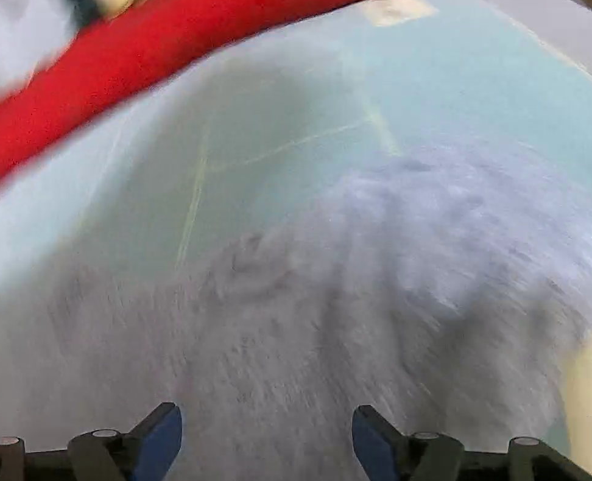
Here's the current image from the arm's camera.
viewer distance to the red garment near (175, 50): 68.8 centimetres
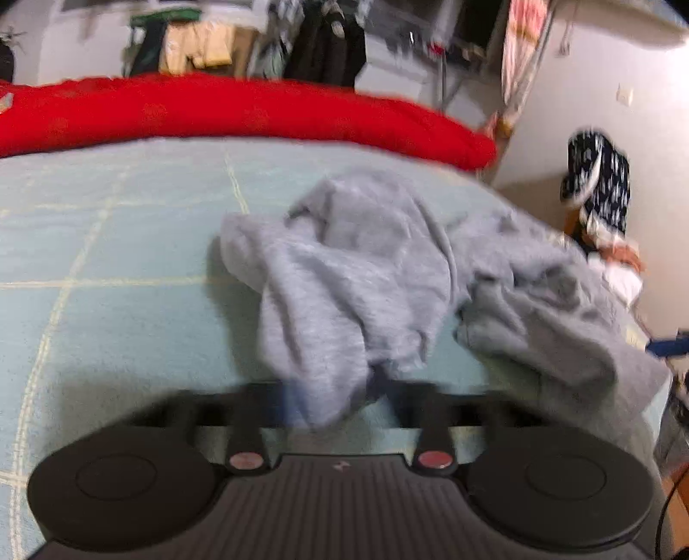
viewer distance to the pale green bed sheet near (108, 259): 21.1 centimetres
